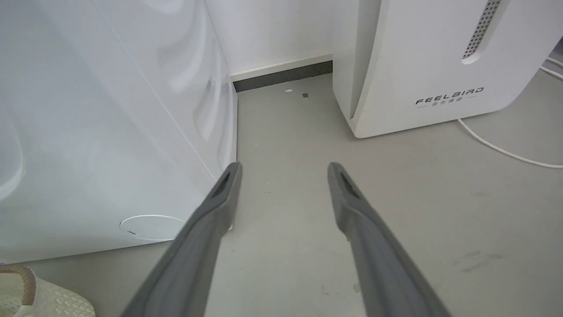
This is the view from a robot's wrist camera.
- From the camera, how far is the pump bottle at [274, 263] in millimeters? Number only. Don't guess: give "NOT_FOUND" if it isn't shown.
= NOT_FOUND
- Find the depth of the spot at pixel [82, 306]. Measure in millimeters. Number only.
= 343
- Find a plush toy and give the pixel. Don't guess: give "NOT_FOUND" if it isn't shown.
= NOT_FOUND
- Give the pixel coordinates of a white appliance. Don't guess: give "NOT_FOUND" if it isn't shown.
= [440, 66]
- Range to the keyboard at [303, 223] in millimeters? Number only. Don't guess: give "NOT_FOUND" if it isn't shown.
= NOT_FOUND
